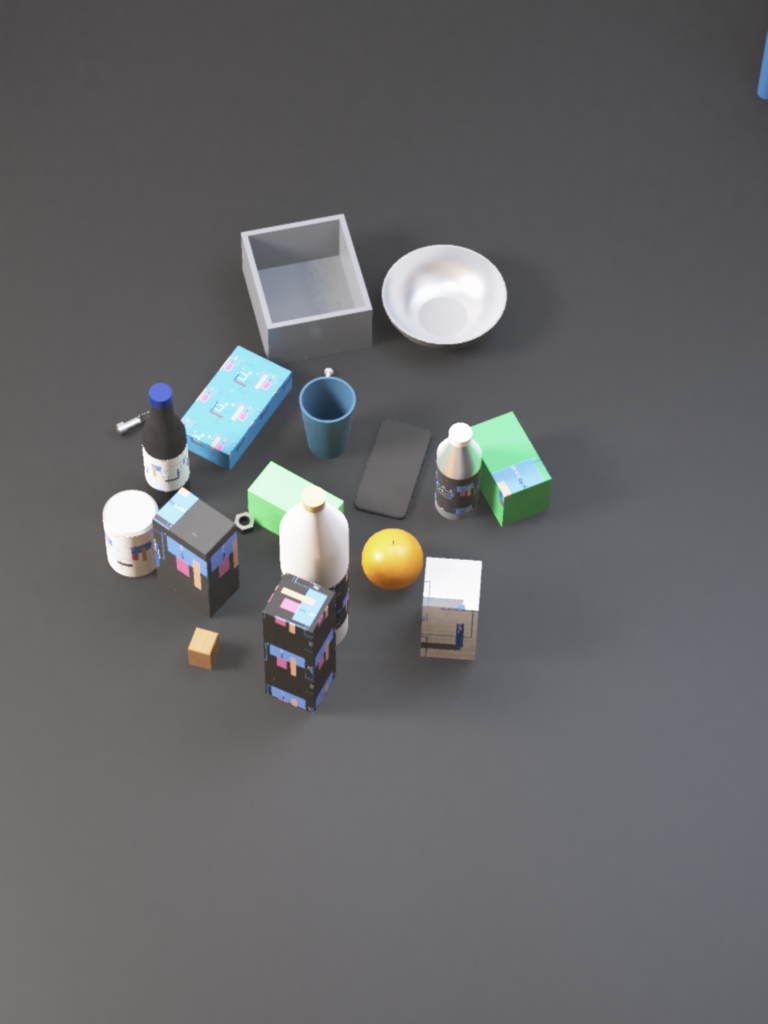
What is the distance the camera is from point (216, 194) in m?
4.46

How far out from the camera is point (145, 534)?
401.4 centimetres

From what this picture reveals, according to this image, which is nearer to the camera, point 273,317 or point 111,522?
point 111,522

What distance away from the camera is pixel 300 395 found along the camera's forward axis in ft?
13.57

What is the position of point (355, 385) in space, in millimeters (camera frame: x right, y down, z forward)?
(-40, -179, 4276)

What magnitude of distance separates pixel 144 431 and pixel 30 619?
29.6 centimetres

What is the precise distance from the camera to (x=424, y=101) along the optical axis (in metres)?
4.57

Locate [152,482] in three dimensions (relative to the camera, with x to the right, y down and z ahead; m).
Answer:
(-0.316, -0.040, 4.120)

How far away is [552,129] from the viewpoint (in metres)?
4.54

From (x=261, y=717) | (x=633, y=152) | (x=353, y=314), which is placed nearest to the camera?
(x=261, y=717)

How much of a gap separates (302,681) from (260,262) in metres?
0.74

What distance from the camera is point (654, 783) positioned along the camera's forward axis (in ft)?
12.90

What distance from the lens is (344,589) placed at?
12.950 feet

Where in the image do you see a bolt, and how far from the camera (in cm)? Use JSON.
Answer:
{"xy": [131, 424], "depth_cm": 421.7}

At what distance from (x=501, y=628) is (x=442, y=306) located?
54.3 cm

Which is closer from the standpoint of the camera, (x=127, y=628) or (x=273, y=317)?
(x=127, y=628)

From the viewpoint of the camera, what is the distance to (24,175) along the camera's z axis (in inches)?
176.32

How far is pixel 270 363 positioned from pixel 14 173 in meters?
0.54

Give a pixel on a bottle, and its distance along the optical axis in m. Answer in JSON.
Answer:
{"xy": [164, 448], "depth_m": 4.041}
